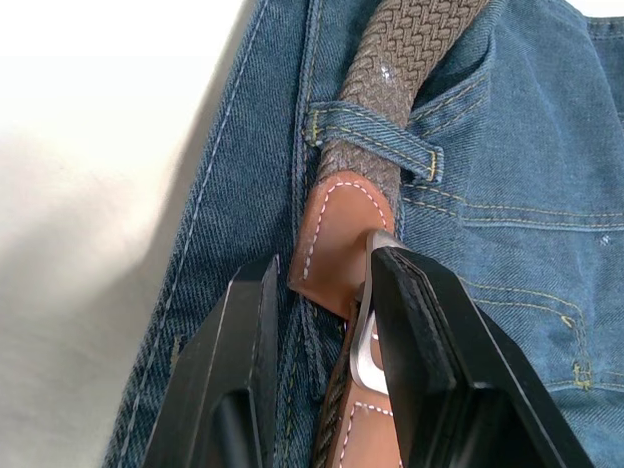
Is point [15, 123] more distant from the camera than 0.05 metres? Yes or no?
yes
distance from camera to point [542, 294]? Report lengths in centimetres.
17.4 centimetres
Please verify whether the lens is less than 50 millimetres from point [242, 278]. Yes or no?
no
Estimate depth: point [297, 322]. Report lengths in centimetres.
10.6 centimetres
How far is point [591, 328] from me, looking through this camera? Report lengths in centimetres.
20.2 centimetres
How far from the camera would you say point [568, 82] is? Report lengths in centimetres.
20.8 centimetres
